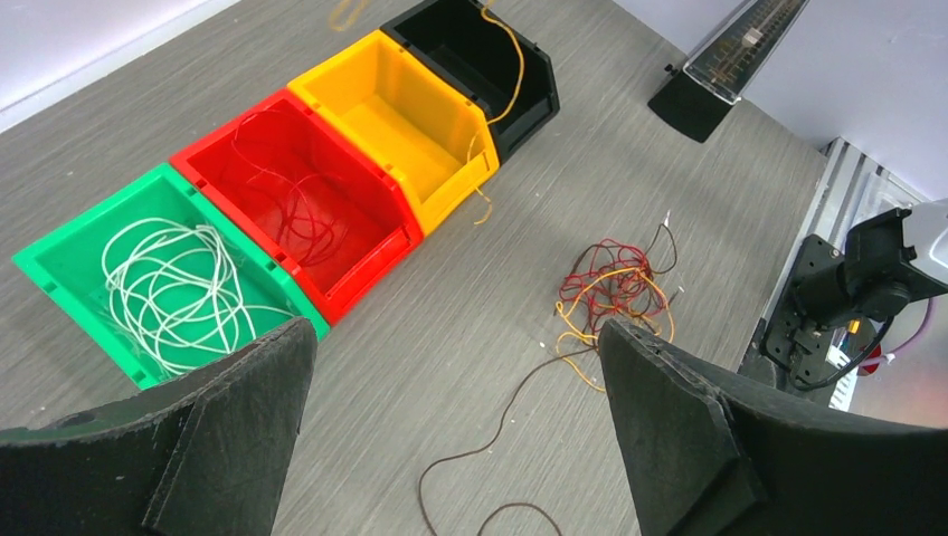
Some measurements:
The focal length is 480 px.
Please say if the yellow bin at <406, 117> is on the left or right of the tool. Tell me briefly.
Left, I think.

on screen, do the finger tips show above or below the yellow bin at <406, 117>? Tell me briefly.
In the photo, the finger tips are below the yellow bin at <406, 117>.

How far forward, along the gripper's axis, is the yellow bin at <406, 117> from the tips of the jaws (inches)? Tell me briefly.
Close to 15.6in.

